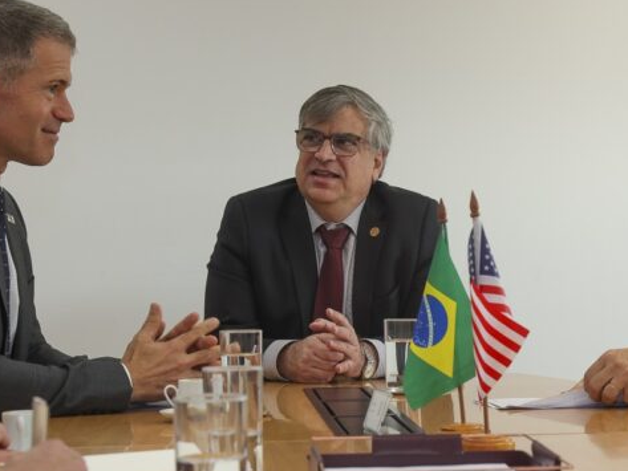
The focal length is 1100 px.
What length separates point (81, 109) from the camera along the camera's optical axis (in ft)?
15.1

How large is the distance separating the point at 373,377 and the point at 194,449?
201 centimetres

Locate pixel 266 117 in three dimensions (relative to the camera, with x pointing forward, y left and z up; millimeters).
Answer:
(4723, 204, 506)

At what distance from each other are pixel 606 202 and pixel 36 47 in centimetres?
289

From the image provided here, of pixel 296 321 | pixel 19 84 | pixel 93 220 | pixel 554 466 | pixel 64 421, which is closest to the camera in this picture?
pixel 554 466

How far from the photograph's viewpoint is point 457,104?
488 cm

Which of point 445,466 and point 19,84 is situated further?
point 19,84

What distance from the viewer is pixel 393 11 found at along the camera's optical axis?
484 cm

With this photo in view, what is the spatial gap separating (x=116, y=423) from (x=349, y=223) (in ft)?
5.58

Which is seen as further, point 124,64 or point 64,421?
point 124,64

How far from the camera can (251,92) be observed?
15.5 ft

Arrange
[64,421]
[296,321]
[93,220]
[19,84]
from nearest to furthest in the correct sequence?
1. [64,421]
2. [19,84]
3. [296,321]
4. [93,220]

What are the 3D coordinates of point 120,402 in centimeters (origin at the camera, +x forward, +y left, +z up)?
(266, 46, -40)

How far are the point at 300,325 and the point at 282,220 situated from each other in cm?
40

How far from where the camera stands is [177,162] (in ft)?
15.3

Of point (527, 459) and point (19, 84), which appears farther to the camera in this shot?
point (19, 84)

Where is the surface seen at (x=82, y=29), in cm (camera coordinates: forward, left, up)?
(460, 95, 85)

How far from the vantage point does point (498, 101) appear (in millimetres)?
4907

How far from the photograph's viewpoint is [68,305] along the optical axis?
15.2 ft

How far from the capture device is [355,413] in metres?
2.52

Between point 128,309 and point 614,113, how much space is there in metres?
2.36

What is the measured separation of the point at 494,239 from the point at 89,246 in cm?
178

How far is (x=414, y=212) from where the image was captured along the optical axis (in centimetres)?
405
